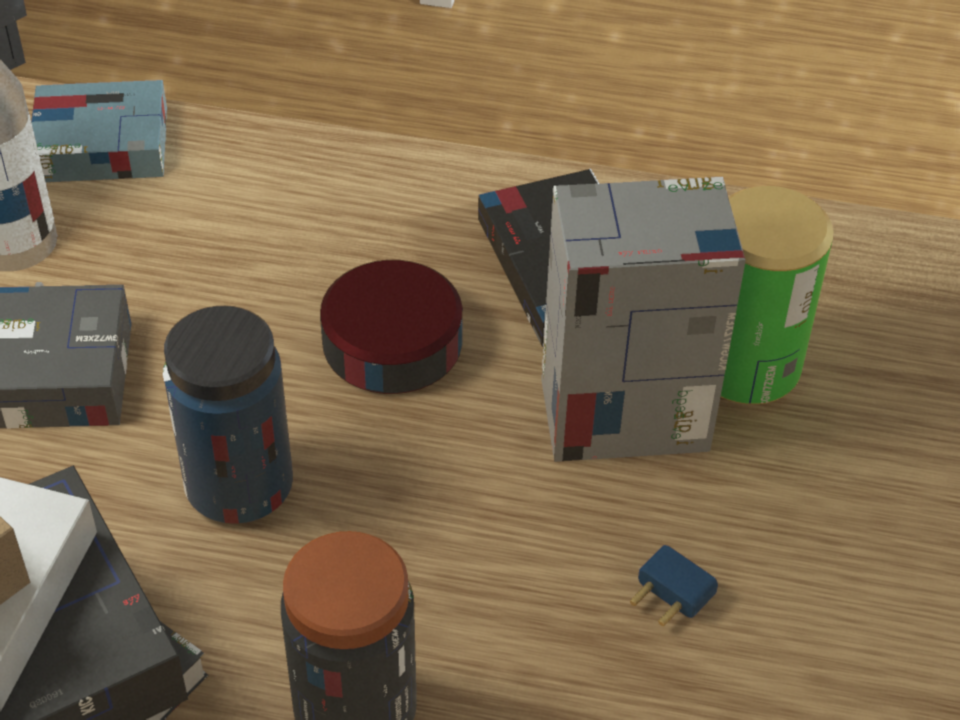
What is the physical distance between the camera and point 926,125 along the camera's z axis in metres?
2.431

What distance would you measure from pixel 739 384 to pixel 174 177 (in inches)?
15.89

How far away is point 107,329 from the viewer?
39.95 inches

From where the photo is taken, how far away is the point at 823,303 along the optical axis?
1087 millimetres

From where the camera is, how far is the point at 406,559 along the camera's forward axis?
3.133 ft

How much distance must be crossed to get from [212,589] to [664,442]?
0.268 m

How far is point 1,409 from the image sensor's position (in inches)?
39.26

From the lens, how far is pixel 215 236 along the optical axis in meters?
1.118

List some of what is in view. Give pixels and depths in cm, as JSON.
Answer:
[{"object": "jar", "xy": [349, 630], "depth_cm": 78.7}, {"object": "box", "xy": [100, 130], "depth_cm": 114.5}]

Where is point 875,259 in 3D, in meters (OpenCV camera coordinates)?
(0.253, -0.064, 1.113)

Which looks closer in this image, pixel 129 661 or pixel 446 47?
pixel 129 661

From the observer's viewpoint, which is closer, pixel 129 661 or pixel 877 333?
pixel 129 661

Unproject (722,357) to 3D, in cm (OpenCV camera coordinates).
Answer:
(13.2, -0.1, 94.4)

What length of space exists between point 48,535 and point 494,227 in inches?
15.30

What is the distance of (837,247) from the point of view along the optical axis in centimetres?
112.0

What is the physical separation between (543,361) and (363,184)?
208 millimetres

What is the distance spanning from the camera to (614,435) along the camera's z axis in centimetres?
98.7
